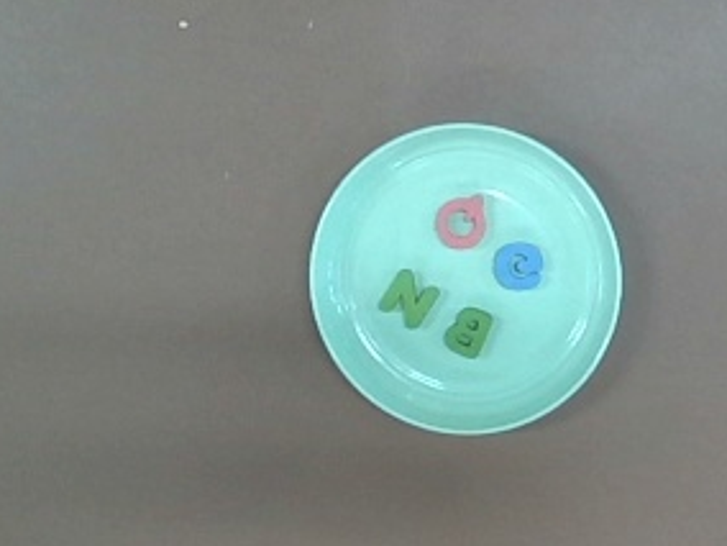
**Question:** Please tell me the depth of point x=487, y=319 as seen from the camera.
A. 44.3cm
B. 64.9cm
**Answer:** B

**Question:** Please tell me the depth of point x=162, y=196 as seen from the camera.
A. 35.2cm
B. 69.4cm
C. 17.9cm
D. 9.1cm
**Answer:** B

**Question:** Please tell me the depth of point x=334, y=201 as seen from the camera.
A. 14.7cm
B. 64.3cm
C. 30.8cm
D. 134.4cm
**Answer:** B

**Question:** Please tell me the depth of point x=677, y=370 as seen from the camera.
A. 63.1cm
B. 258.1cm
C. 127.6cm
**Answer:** A

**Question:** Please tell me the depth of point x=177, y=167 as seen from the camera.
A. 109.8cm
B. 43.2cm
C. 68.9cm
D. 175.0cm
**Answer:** C

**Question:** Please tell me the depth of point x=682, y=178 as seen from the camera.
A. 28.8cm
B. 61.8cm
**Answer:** B

